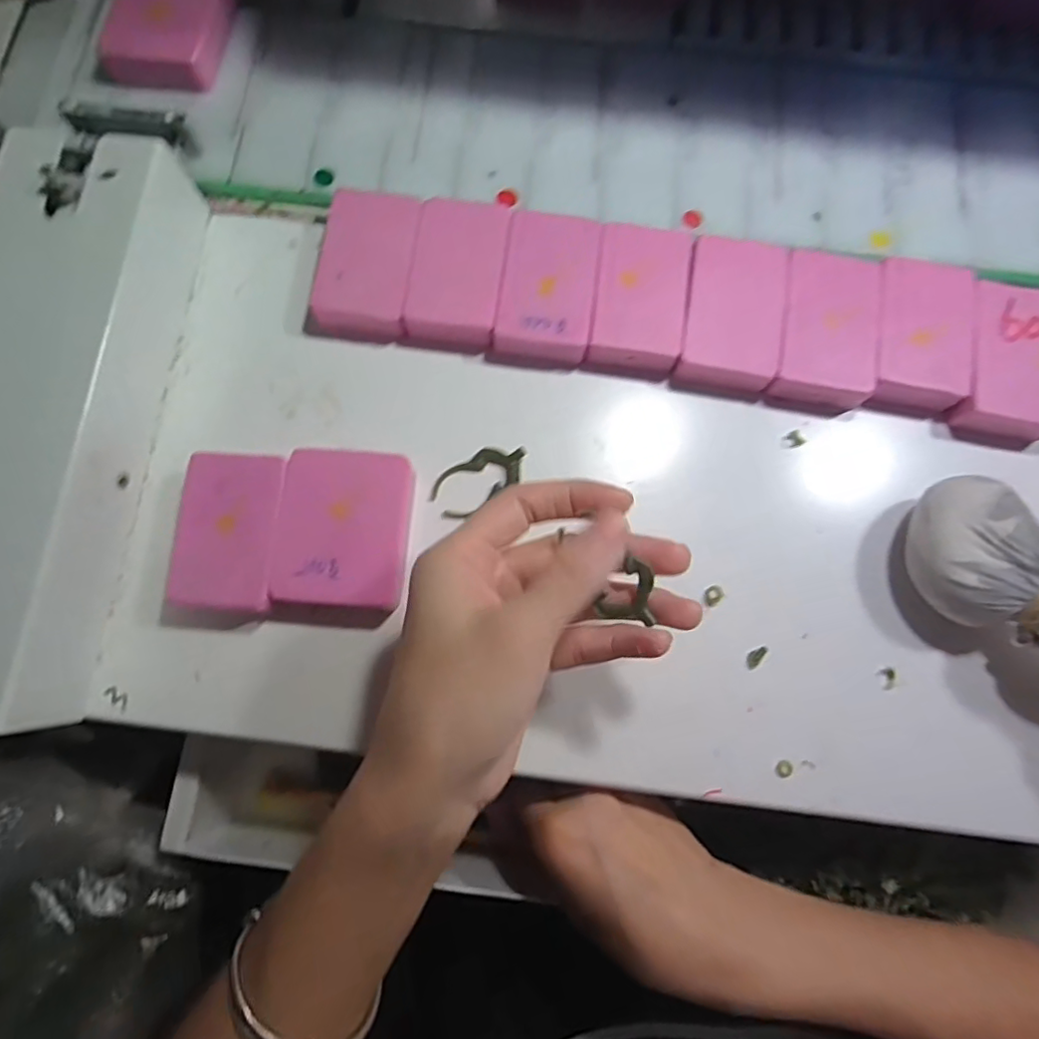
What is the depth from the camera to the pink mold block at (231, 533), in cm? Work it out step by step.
Edges: (234, 454), (215, 612)
Actual size across the line of sight ≈ 7.0 cm
Size in pixels = sqrt((234 - 215)^2 + (612 - 454)^2) = 159 px
Focal length ≈ 590 px
Distance = focal length * actual size / size in pixels = 590 * 7.0 / 159 = 26.0 cm
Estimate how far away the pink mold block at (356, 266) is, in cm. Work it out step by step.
Edges: (375, 193), (351, 339)
Actual size across the line of sight ≈ 7.3 cm
Size in pixels = sqrt((375 - 351)^2 + (339 - 193)^2) = 148 px
Distance = focal length * actual size / size in pixels = 590 * 7.3 / 148 = 29.1 cm
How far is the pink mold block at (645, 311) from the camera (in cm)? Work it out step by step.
Edges: (650, 228), (629, 374)
Actual size across the line of sight ≈ 7.2 cm
Size in pixels = sqrt((650 - 629)^2 + (374 - 228)^2) = 148 px
Distance = focal length * actual size / size in pixels = 590 * 7.2 / 148 = 28.7 cm
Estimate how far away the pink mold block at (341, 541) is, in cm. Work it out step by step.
Edges: (340, 449), (340, 608)
Actual size across the line of sight ≈ 7.1 cm
Size in pixels = 608 - 449 = 159 px
Distance = focal length * actual size / size in pixels = 590 * 7.1 / 159 = 26.3 cm
